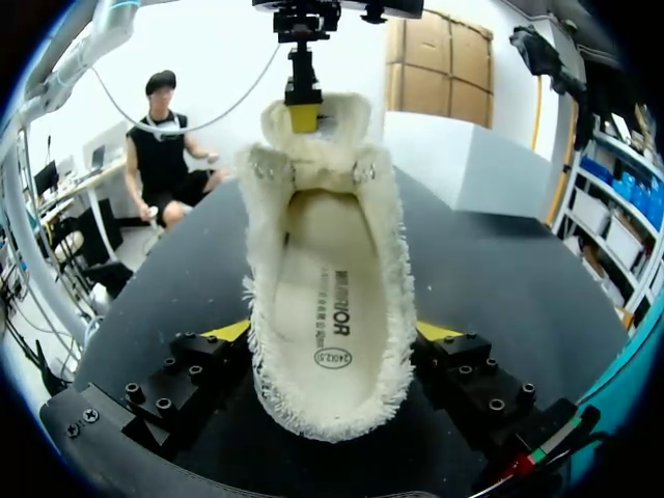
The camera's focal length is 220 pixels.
[request] Between the spot at column 462, row 213 and the insole @ column 327, row 292, which is further from where the shot was taken? Tell me briefly.
[reply] The more distant is the spot at column 462, row 213.
[request] Which would the camera see as farther away: the fleece-lined tongue @ column 337, row 135 or the spot at column 445, row 106? Tell me briefly.
[reply] The spot at column 445, row 106 is more distant.
[request] Checking: how far is the spot at column 194, row 326 from my camera right now? Tell me briefly.
[reply] I'd say 12.2 centimeters.
[request] Check whether the distance from the camera to the spot at column 307, row 251 is below 6.8 centimeters. Reply YES or NO.
[reply] NO.
[request] I want to know how far the spot at column 246, row 273 is from the camera. Tell me briefly.
[reply] The depth is 17.2 centimeters.
